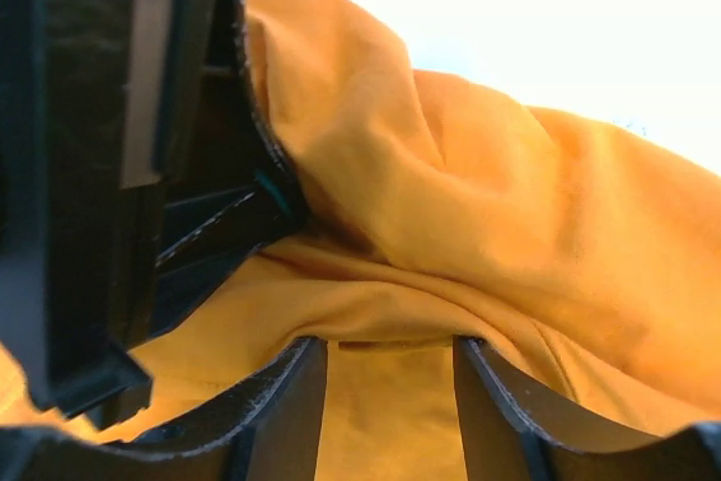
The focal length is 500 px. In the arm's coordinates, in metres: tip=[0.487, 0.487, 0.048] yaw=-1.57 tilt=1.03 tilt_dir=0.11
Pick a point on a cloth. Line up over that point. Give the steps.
Cloth: pixel (631, 279)
Where the gripper would land: (389, 337)
Gap right in the image ≈ 0.067 m
Gap up in the image ≈ 0.014 m
Image right, in the arm's axes = (cos(yaw), sin(yaw)) = (cos(-1.57), sin(-1.57)) = (0.001, -1.000)
Image up, in the arm's axes = (-sin(yaw), cos(yaw)) = (1.000, 0.001)
Move = gap right × image right + gap up × image up = 0.067 × (0.001, -1.000) + 0.014 × (1.000, 0.001) = (0.014, -0.067) m
New position = tip + move = (0.487, 0.487) + (0.014, -0.067) = (0.501, 0.420) m
Distance to move = √(0.014² + (-0.067)²) = 0.068 m
Already lined up (within 0.02 m)? 0.068 ≥ 0.02, so no
